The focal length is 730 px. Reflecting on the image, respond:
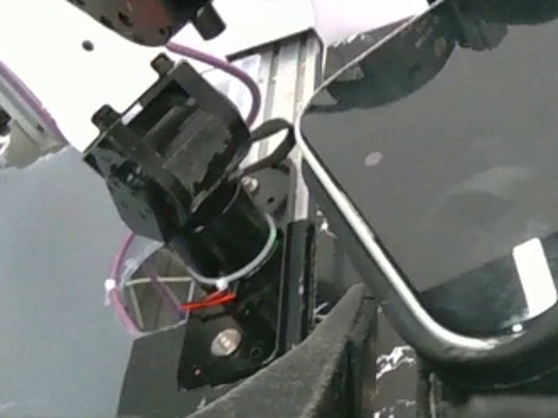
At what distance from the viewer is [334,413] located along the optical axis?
0.09 metres

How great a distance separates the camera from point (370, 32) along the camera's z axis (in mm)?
688

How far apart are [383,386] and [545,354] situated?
33.2 centimetres

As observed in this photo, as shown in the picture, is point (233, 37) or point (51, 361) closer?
point (51, 361)

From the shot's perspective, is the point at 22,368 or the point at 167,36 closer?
the point at 167,36

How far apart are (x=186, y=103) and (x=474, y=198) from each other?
0.36 m

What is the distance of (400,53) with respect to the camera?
12.1cm

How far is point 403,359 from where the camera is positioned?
15.94 inches

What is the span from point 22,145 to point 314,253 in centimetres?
44.1

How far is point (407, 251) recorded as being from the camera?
9.6cm

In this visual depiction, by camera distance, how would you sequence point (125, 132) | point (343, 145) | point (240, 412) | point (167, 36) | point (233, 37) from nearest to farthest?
point (240, 412) → point (343, 145) → point (167, 36) → point (125, 132) → point (233, 37)

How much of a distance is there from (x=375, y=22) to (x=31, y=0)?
0.37 meters

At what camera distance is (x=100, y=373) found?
51.8 centimetres

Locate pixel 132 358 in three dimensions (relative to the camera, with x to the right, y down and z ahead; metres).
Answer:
(-0.094, 0.099, 0.513)

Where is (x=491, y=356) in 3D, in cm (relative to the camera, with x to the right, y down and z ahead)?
(2.4, 1.7, 8.0)

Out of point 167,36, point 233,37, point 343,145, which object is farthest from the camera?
point 233,37

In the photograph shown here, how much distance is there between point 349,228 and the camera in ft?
0.35

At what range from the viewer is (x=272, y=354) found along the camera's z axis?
0.45 m

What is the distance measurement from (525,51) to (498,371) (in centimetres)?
5.1

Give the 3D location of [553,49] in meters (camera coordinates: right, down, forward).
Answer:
(0.040, -0.024, 0.102)

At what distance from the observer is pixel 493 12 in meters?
0.12

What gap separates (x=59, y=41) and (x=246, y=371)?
0.696ft
